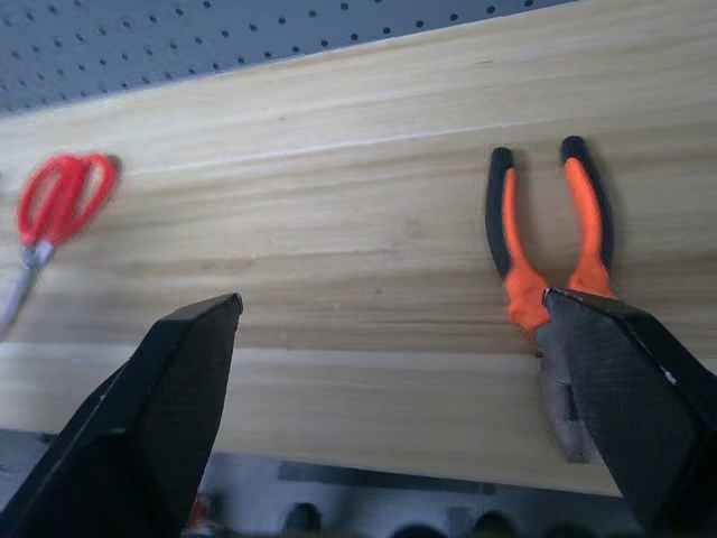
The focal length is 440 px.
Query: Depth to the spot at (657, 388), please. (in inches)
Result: 2.6
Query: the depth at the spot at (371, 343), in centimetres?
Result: 22.1
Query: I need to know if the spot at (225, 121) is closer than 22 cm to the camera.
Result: No
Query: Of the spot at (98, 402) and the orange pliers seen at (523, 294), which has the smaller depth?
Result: spot at (98, 402)
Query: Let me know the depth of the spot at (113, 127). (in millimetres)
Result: 369
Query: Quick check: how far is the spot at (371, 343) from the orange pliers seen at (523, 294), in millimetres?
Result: 77
